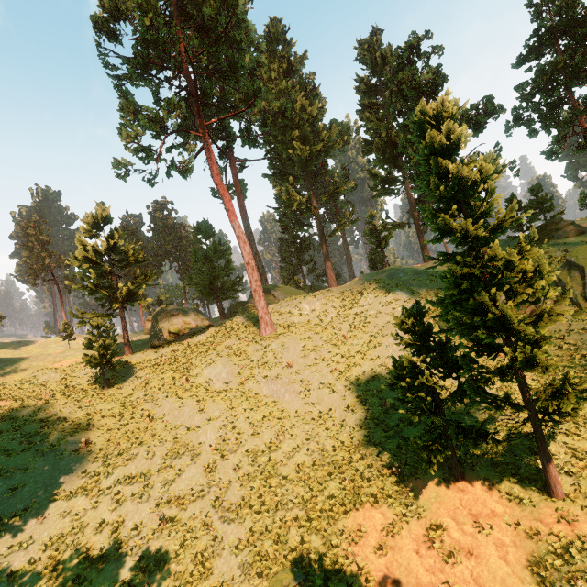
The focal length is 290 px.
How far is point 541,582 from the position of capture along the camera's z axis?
373 inches

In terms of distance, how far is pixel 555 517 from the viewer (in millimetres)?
11039

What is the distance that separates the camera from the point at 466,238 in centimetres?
1123

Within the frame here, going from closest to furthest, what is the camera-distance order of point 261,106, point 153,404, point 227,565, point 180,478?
point 227,565, point 180,478, point 153,404, point 261,106

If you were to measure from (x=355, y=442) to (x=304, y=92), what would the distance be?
5680 centimetres

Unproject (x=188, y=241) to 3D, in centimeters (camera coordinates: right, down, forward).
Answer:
(-2335, -1152, 6525)

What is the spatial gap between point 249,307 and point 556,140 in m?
34.8

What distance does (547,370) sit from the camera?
957cm

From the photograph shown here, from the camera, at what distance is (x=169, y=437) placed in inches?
736

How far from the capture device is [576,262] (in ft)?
70.7

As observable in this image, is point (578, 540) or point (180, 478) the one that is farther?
point (180, 478)

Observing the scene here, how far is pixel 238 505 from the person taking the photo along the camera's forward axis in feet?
49.3

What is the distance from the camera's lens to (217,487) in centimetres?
1574

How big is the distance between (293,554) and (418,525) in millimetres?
5551

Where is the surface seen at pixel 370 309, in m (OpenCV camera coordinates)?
(8.24, 1.73, 31.58)

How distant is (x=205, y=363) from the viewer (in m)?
26.9

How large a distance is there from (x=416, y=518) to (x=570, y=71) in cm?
3385

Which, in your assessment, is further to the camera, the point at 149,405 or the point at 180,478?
the point at 149,405

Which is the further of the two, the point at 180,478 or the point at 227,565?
the point at 180,478

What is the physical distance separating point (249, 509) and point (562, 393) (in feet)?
47.3

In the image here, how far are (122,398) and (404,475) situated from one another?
2114 cm

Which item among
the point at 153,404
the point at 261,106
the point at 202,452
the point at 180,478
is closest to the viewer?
the point at 180,478

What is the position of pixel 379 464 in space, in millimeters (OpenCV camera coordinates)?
(4771, 9516, 16328)
